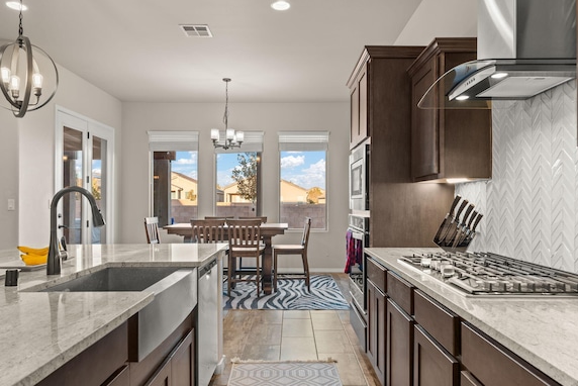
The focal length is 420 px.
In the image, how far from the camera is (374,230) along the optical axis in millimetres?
3053

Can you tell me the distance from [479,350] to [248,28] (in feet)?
11.8

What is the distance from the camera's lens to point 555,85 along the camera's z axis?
76.0 inches

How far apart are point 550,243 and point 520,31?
985 mm

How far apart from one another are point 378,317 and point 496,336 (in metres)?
1.55

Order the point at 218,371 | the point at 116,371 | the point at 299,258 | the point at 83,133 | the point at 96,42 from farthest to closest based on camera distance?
the point at 299,258
the point at 83,133
the point at 96,42
the point at 218,371
the point at 116,371

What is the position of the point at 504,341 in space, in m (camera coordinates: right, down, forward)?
(0.54, 0.37, 1.05)

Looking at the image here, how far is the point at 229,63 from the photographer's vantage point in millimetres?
5028

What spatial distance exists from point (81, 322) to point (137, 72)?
4.94m

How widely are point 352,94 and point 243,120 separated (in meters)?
3.39

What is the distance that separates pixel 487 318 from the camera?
46.9 inches

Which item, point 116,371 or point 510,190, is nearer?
point 116,371

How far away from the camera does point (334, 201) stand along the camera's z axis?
698cm

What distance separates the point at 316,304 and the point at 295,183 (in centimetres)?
268

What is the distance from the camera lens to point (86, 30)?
4.11 metres

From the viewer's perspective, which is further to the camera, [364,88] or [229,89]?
[229,89]

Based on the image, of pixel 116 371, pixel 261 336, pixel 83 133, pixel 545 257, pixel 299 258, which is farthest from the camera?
pixel 299 258

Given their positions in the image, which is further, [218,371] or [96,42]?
[96,42]

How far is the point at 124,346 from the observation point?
1290mm

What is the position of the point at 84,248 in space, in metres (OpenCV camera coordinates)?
(-1.35, 0.36, 2.79)

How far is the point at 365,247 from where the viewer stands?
3140 mm

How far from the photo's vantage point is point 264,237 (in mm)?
5371

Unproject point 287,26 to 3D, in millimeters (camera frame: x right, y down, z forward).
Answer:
(-14, -1563, 3984)
